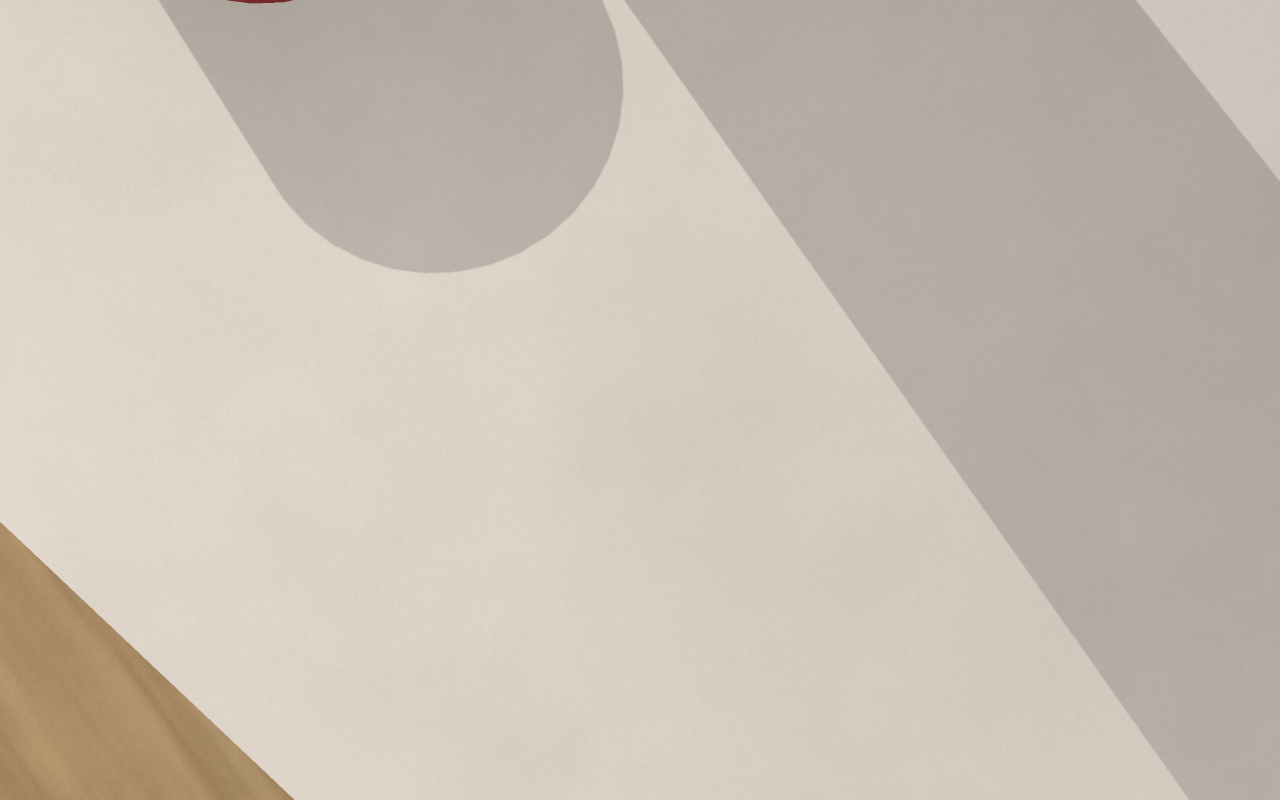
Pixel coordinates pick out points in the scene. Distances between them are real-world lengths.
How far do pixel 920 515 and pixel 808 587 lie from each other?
0.022 meters

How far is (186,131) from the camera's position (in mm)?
658

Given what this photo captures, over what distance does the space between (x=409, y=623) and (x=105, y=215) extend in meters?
0.084

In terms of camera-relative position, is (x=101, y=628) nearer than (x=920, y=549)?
No

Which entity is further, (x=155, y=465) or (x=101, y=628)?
(x=101, y=628)

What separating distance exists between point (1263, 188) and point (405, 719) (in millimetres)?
165

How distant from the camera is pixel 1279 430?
2.142 feet

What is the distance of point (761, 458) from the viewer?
65.2cm

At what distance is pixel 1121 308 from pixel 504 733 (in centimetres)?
12.2

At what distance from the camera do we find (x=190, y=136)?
658 millimetres

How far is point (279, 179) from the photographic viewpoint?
0.657 meters

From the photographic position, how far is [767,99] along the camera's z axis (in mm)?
658

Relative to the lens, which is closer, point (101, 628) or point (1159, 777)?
point (1159, 777)

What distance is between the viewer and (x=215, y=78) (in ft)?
2.161

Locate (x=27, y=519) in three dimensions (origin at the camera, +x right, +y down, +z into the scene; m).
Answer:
(-0.100, 0.019, 0.651)

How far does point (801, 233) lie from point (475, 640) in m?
0.085

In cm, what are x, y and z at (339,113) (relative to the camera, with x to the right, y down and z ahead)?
(-4.9, -4.7, 65.8)

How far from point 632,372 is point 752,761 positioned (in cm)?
6.6

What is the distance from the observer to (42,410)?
2.143ft

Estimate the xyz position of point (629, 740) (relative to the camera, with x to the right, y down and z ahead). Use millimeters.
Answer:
(-2, 55, 648)

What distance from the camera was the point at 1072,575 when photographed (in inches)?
25.61
